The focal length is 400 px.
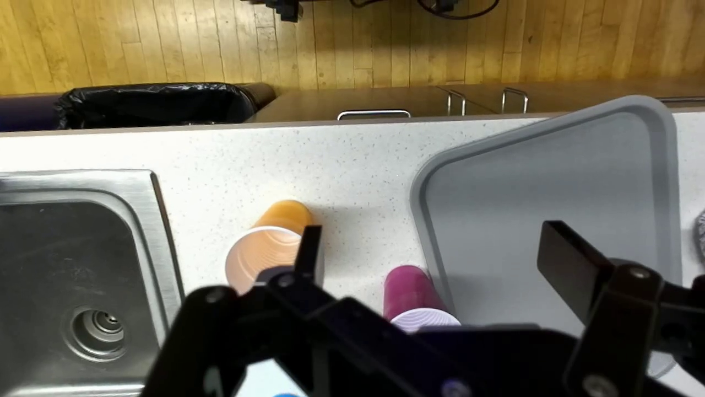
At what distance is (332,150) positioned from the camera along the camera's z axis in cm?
46.3

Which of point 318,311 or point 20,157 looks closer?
point 318,311

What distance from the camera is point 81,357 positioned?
709 millimetres

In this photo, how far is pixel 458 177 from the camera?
0.47m

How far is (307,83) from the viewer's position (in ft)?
4.18

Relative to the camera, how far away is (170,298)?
52.1 cm

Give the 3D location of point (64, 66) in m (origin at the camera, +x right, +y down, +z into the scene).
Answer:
(-0.898, -0.390, 1.238)

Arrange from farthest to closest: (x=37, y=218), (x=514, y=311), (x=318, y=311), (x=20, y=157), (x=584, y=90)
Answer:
1. (x=584, y=90)
2. (x=37, y=218)
3. (x=514, y=311)
4. (x=20, y=157)
5. (x=318, y=311)

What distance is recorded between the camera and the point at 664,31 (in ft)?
4.09

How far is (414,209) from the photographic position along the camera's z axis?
47.3 cm

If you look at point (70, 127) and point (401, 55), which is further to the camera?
point (401, 55)

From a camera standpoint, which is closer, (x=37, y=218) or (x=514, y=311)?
(x=514, y=311)

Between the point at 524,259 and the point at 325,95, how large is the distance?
2.467 feet

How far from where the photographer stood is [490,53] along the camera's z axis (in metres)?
1.25

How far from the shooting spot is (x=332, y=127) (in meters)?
0.45

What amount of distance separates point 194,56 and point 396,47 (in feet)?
2.04

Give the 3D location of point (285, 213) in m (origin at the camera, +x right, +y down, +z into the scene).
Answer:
(-0.077, 0.021, 0.436)

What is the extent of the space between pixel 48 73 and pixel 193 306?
1.51 m

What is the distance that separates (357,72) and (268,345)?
123.1 centimetres

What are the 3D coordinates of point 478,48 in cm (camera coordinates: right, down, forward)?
(37.9, -45.0, 124.8)

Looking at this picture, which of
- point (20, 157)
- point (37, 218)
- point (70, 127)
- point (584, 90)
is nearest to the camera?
point (20, 157)

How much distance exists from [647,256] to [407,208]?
0.32 m

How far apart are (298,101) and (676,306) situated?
36.73 inches
